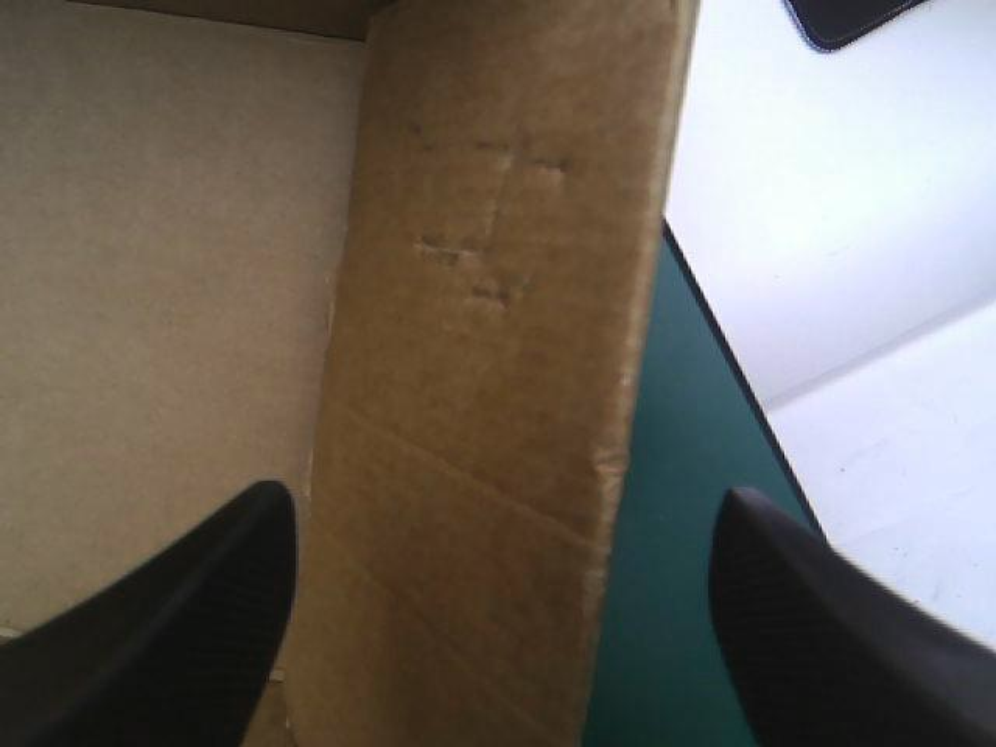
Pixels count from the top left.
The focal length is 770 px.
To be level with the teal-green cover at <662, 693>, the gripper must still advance 71 mm.
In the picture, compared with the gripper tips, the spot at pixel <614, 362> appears higher.
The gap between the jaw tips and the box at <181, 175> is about 152 mm.
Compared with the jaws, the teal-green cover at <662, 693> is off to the right.
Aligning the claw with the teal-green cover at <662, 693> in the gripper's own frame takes 47 mm to the right and 103 mm down.
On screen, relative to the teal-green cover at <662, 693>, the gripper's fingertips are higher.
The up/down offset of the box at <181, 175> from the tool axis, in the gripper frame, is 39 mm up.
